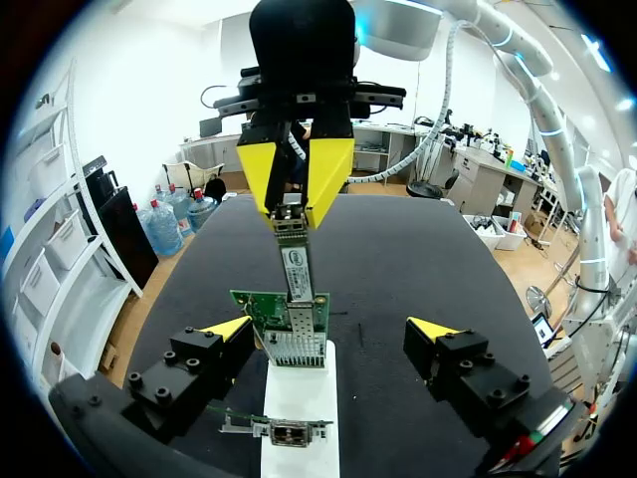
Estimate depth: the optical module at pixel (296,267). 4.3 inches
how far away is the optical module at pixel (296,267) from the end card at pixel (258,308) 2.1 inches
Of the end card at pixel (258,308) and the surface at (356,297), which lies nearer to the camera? the end card at pixel (258,308)
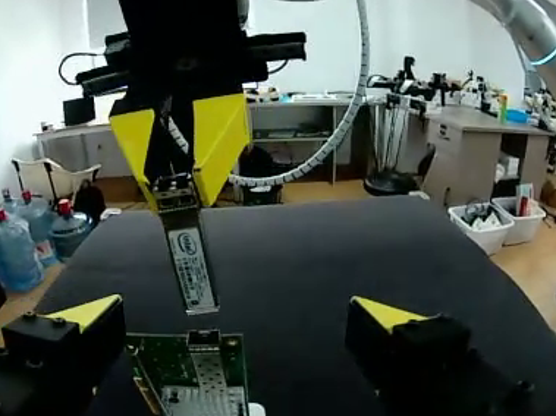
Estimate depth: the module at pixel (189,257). 4.3 inches
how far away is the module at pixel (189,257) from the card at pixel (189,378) 3.8 inches
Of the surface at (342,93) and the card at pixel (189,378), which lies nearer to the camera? the card at pixel (189,378)
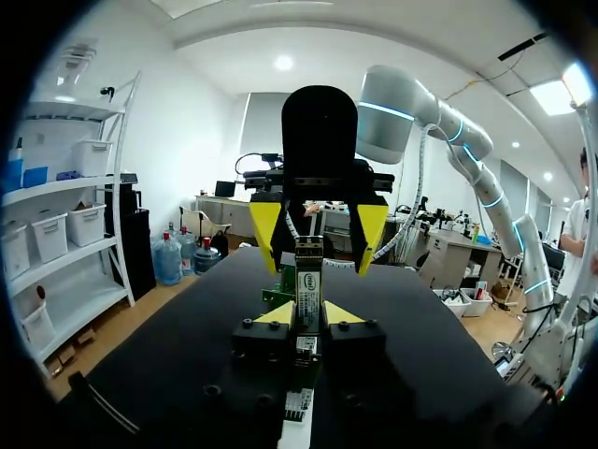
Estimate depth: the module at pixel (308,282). 4.3 inches
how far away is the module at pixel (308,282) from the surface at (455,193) 141.7 inches
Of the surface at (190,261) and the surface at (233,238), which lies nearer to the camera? the surface at (190,261)
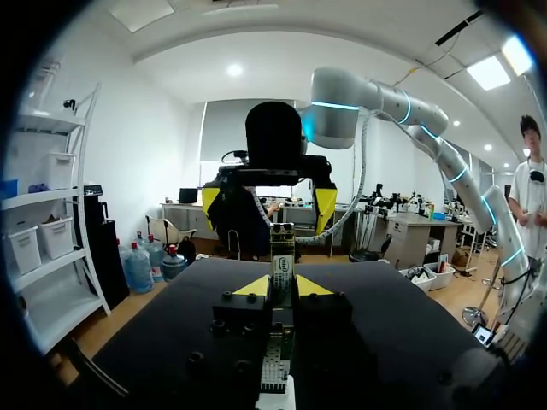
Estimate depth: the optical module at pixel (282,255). 4.2 inches
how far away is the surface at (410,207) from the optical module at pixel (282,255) 122.0 inches
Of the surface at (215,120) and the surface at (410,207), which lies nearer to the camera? the surface at (410,207)
